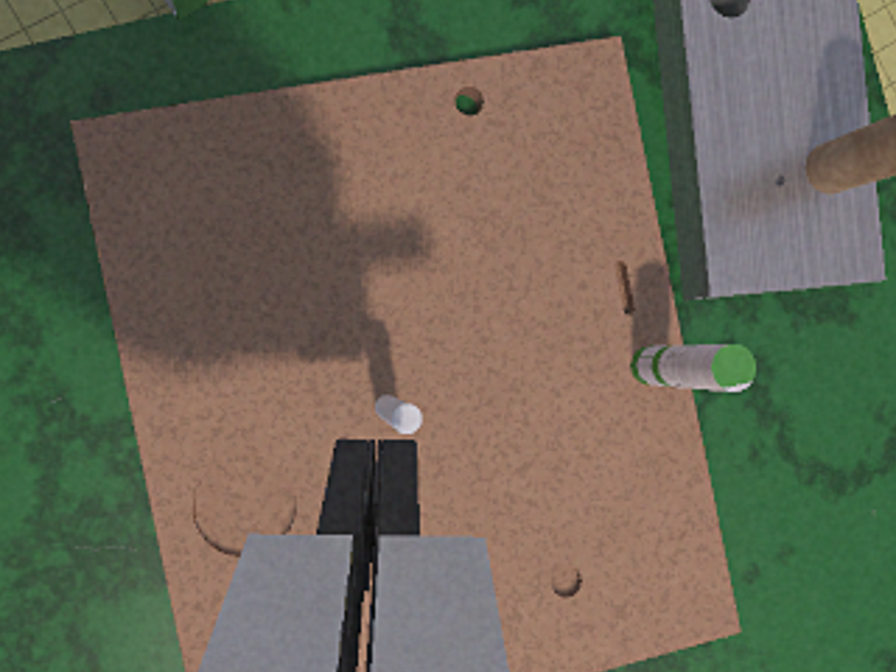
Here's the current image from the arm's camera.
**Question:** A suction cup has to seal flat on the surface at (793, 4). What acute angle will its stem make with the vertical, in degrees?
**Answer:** 0°

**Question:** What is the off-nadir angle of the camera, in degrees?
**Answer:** 12°

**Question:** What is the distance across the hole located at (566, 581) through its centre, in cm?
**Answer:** 1.1 centimetres

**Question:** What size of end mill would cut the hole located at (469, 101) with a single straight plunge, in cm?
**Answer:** 1.0 centimetres

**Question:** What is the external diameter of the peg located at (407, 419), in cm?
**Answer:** 0.8 centimetres

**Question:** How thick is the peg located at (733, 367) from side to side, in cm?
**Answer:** 1.3 centimetres

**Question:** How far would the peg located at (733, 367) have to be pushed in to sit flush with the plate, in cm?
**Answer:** 4.8 centimetres

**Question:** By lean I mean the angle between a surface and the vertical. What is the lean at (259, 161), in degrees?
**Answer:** 90°

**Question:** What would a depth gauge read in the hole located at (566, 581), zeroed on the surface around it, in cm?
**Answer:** 0.4 centimetres

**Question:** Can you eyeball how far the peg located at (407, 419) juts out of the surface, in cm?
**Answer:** 4.3 centimetres

